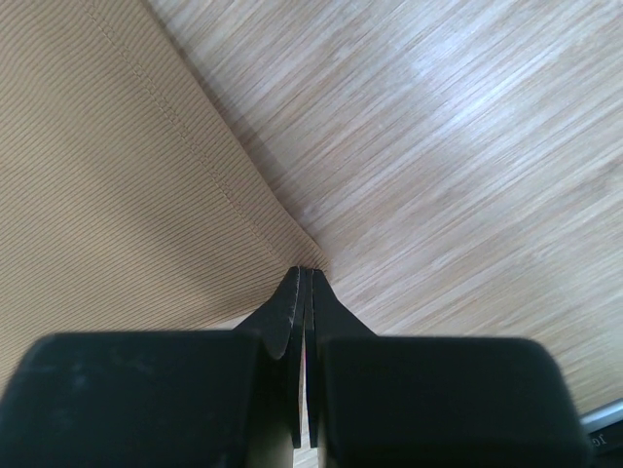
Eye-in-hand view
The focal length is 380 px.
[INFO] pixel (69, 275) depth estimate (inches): 6.8
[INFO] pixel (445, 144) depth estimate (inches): 5.5
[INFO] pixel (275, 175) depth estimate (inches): 5.8
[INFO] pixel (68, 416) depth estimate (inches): 1.2
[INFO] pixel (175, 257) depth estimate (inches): 6.4
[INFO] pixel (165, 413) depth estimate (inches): 1.2
